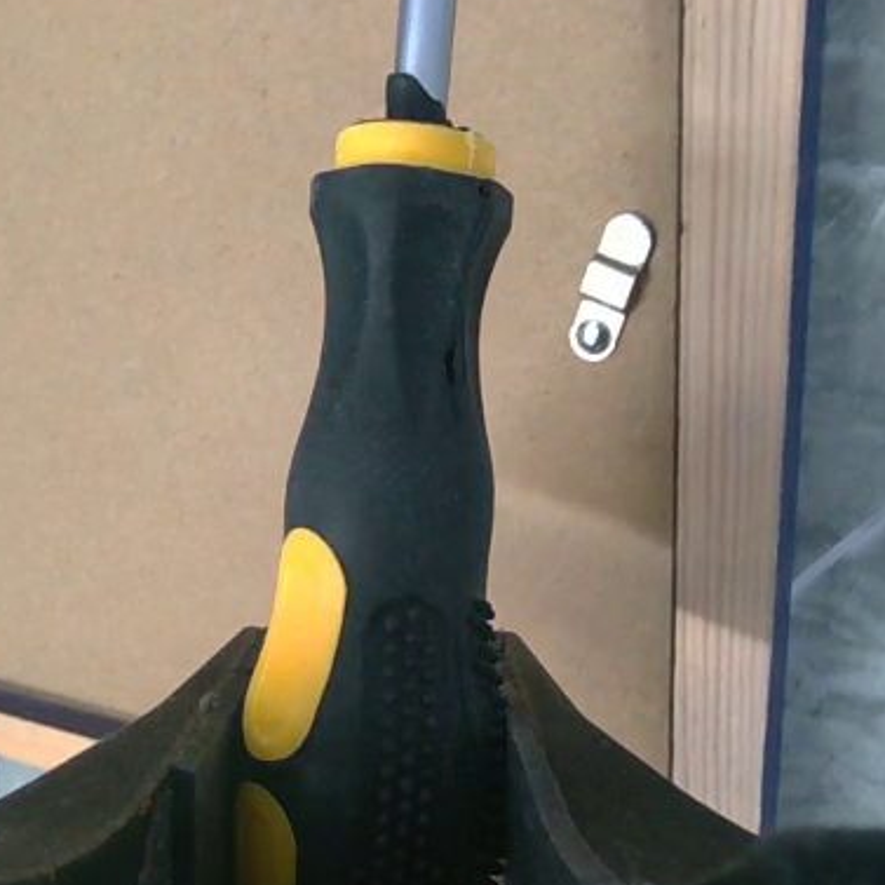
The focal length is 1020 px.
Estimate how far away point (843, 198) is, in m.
0.146
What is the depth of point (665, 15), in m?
0.141
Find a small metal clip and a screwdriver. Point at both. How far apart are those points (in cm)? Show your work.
Small metal clip: at (625, 245), depth ≈ 15.2 cm
Screwdriver: at (369, 782), depth ≈ 10.4 cm
Difference in the image plane ≈ 7.7 cm
Depth difference = 15.2 - 10.4 = 4.8 cm
Total distance = sqrt(difference in the image plane^2 + depth difference^2) = sqrt(7.7^2 + 4.8^2) = 9.1 cm
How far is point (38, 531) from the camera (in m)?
0.243
